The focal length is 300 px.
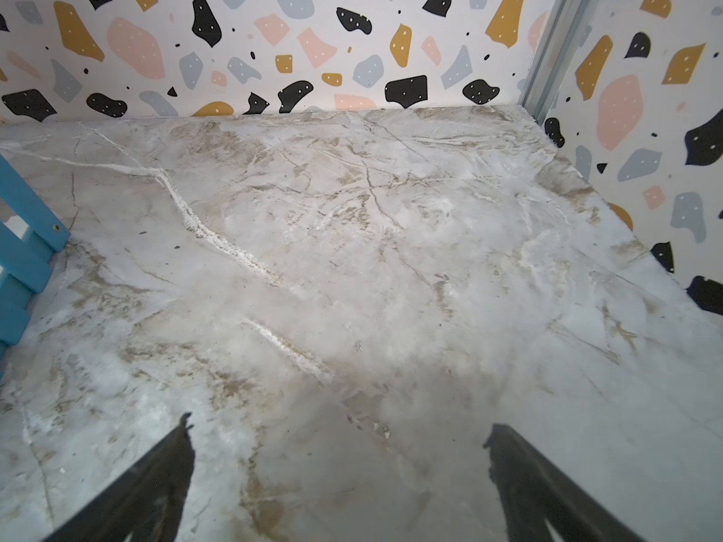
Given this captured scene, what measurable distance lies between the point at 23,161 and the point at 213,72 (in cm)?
22.4

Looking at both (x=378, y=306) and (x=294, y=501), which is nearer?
(x=294, y=501)

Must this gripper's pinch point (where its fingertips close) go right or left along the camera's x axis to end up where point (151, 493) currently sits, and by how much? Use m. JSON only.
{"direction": "left", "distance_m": 0.047}

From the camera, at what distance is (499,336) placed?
0.19m

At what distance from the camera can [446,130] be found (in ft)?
1.15

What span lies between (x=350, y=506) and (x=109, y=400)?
140mm

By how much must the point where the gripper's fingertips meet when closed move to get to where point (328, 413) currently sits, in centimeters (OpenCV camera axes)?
(-1.3, 2.0, 6.6)

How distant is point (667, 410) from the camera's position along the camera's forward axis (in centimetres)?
17.1

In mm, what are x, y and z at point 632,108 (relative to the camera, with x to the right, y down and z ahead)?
(260, -147, 310)

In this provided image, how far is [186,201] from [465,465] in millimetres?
278

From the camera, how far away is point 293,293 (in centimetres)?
20.7

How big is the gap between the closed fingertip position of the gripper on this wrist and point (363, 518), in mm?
66

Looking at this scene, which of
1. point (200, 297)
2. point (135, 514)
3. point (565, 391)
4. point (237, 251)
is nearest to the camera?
point (135, 514)

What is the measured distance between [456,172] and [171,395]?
0.28 m

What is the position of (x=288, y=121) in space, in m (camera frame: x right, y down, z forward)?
(-0.089, -0.167, 0.359)

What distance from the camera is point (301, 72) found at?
0.38 meters

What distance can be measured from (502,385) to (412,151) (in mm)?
233

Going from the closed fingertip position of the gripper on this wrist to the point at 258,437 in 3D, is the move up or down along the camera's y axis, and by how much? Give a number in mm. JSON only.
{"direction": "down", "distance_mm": 29}

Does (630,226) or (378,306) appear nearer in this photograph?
(378,306)

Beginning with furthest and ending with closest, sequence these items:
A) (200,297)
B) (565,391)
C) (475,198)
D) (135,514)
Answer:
1. (475,198)
2. (200,297)
3. (565,391)
4. (135,514)

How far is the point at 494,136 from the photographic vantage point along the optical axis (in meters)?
0.34

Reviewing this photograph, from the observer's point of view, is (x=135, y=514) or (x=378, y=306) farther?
(x=378, y=306)

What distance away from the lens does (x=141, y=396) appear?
16.2cm

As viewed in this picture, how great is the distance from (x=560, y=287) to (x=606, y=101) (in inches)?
9.63

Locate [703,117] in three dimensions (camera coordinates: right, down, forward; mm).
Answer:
(268, -113, 256)

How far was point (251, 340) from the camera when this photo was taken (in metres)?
0.18

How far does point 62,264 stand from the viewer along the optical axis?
0.708 ft
